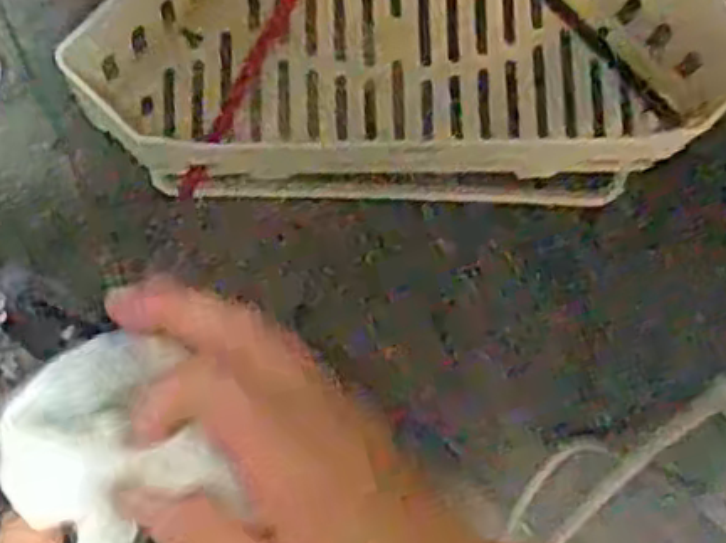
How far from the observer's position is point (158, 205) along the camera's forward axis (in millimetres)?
547

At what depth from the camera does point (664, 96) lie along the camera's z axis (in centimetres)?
59.5

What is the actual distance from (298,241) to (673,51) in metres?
0.218

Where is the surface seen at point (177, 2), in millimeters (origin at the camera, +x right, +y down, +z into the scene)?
(-98, -139, 567)

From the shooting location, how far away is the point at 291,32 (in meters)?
0.583

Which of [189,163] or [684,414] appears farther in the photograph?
[684,414]

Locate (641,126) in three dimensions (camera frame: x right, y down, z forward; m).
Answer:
(0.145, -0.075, 0.590)

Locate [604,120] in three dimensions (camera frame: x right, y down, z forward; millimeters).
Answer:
(127, -79, 595)

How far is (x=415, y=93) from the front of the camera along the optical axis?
1.920 ft

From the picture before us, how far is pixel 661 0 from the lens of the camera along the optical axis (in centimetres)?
57.8

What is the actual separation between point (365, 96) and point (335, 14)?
0.156 feet

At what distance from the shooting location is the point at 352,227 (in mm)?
579

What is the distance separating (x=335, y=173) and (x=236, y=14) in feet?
0.328

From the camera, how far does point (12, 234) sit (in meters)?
0.527

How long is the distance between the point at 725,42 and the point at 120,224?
1.046ft

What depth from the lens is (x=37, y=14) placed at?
1.612 ft

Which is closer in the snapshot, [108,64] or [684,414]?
[108,64]

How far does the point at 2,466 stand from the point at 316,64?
1.050 feet

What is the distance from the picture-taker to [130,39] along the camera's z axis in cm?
55.6

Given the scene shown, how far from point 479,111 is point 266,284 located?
146mm
